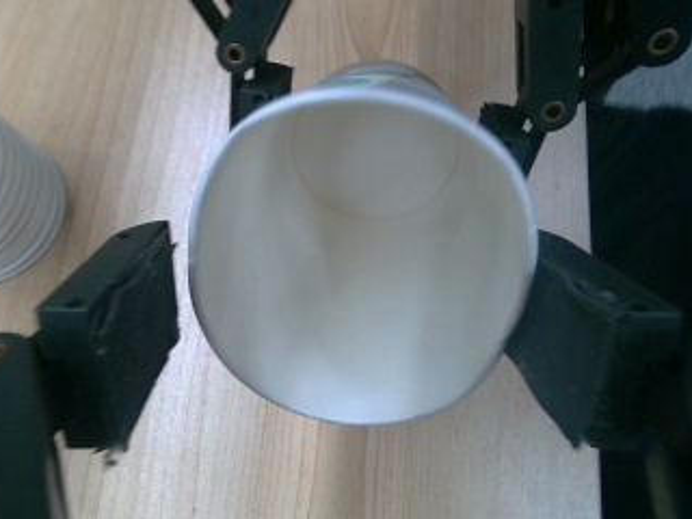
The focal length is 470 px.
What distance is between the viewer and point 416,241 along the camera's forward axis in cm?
13.1

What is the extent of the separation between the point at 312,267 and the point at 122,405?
0.060 m

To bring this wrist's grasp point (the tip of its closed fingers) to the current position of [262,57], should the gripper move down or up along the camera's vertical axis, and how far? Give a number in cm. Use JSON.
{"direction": "up", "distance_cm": 5.7}

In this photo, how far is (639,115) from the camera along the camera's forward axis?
12.29 inches

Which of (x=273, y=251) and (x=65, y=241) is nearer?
(x=273, y=251)

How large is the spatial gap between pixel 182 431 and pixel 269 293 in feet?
0.367

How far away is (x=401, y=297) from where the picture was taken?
0.386 ft

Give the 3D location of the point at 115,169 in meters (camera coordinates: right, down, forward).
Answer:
(-0.109, -0.043, 0.214)

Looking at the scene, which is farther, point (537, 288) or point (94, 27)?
point (94, 27)

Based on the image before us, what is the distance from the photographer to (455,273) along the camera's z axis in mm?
110

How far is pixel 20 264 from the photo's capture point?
0.635 feet

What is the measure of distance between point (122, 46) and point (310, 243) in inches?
7.13

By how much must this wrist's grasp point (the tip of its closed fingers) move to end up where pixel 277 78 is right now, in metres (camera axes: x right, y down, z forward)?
(-0.017, -0.054, 0.005)

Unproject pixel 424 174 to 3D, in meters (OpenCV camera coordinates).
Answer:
(0.022, -0.024, 0.133)

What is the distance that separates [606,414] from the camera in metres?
0.076

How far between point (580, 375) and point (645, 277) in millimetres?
188

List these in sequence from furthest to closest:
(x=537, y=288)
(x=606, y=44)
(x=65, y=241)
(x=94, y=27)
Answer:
(x=94, y=27) > (x=65, y=241) > (x=606, y=44) > (x=537, y=288)

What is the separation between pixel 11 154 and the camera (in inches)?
6.82

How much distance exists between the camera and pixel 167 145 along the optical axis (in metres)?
0.217

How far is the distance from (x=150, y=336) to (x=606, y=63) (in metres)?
0.114

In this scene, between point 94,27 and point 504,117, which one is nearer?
point 504,117

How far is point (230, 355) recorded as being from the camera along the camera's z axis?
92mm

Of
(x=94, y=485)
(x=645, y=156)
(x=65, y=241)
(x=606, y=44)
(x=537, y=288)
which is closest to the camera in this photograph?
(x=537, y=288)

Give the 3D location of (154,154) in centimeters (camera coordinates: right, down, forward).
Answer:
(-9.1, -5.0, 21.6)

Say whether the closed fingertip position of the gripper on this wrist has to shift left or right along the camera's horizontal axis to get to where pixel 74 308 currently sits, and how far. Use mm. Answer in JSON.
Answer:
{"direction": "left", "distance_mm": 40}

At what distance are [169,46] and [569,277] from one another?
226 mm

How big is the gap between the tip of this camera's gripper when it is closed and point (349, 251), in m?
0.021
